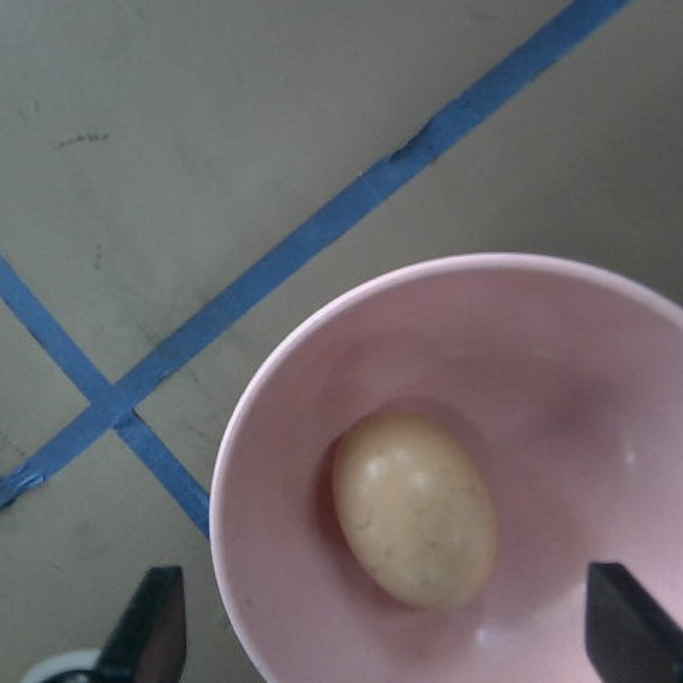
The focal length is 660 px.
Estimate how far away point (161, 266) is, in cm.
21.1
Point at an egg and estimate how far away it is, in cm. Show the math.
Location: (409, 491)
Opposite edges: (375, 413), (454, 606)
Span in the image = √((454 - 375)² + (606 - 413)²) = 209 px
Actual span ≈ 5.7 cm
Depth = focal length · actual span / span in the image = 660 · 5.7 / 209 = 18.0 cm
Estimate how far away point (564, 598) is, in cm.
19.7
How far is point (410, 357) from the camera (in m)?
0.195
